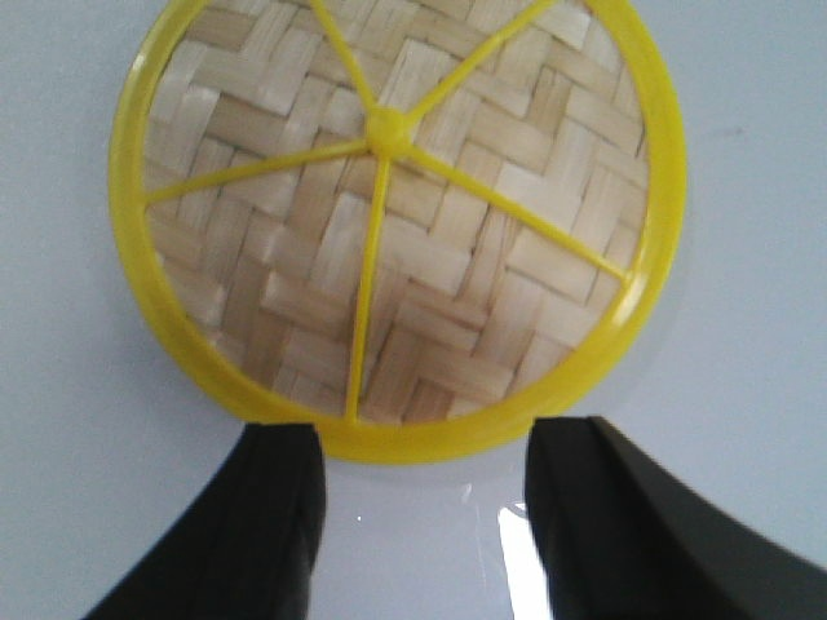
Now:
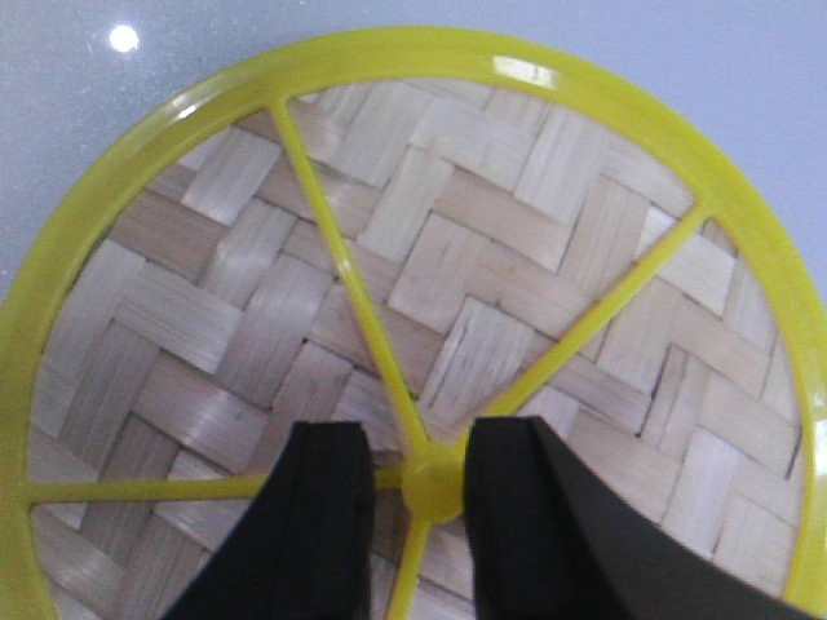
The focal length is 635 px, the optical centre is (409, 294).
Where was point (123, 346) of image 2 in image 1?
[197, 95]
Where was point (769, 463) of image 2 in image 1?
[622, 145]
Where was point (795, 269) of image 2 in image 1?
[635, 21]
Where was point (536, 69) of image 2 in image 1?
out of view
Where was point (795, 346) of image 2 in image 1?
[636, 70]
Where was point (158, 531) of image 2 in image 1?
[225, 199]
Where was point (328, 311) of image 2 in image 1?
[320, 56]
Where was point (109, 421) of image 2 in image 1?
[191, 139]
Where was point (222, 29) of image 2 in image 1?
out of view
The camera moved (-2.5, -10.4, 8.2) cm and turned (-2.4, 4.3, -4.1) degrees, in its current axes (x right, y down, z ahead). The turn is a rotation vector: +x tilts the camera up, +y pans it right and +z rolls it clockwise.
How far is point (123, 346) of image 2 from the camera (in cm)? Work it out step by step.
In image 1: (197, 95)
Lens distortion: small
With the camera's turn undone = (197, 95) rotated by (2.4, -4.3, 4.1) degrees = (156, 42)
Shift in y = 42 − 346 = -304 px
Pixels from centre = 42 − 294 = -252 px
Depth = (focal length × move down − pixels from centre × move ahead) / shift = (635 × (-10.4) − (-252) × 8.2) / (-304) = (-6604 − (-2066.4)) / (-304) = -4537.6 / (-304) = 14.9 cm
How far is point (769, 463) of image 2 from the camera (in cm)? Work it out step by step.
In image 1: (622, 145)
Lens distortion: small
With the camera's turn undone = (622, 145) rotated by (2.4, -4.3, 4.1) degrees = (583, 134)
Shift in y = 134 − 463 = -329 px
Pixels from centre = 134 − 294 = -160 px
Depth = (focal length × move down − pixels from centre × move ahead) / shift = (635 × (-10.4) − (-160) × 8.2) / (-329) = (-6604 − (-1312)) / (-329) = -5292 / (-329) = 16.1 cm
